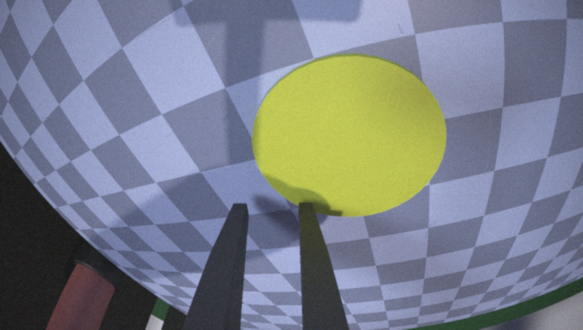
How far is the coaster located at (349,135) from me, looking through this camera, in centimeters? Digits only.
11.1
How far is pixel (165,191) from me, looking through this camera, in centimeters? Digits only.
16.1
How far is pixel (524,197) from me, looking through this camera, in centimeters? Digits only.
12.3
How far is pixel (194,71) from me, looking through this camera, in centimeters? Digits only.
10.4
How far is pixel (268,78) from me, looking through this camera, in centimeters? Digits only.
10.3
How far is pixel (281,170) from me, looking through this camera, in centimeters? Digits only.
12.9
